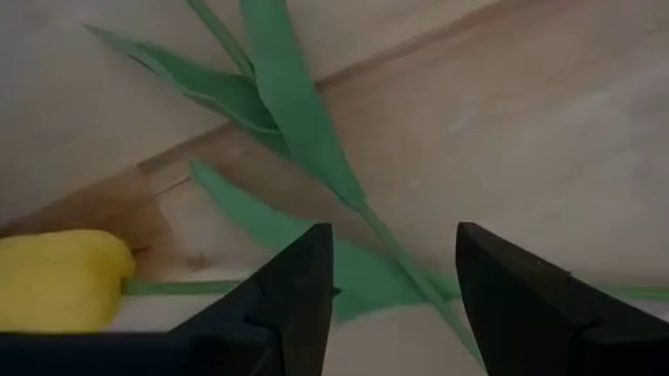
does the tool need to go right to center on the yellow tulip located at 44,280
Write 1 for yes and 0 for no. 0
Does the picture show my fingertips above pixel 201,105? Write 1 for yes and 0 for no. 0
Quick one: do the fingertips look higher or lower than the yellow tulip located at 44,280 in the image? higher
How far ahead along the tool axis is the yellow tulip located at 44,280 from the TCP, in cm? 3.2 cm
